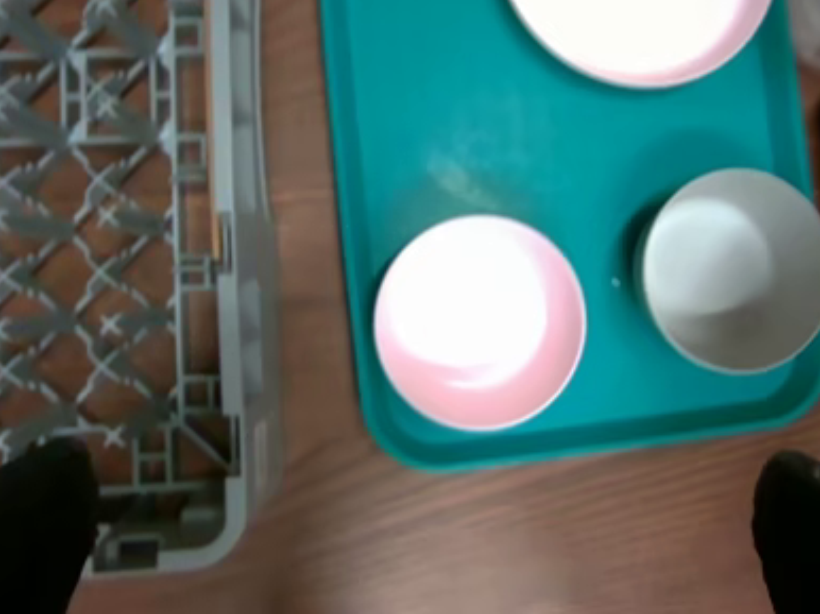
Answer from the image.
Query: Assess: is the pinkish bowl @ [481, 313] narrow enough for a finger spread of 6 cm? Yes or no?
Result: No.
Query: Is the pinkish bowl @ [481, 313] down or up from the teal tray @ [476, 128] as it appears in the image?
Result: Down.
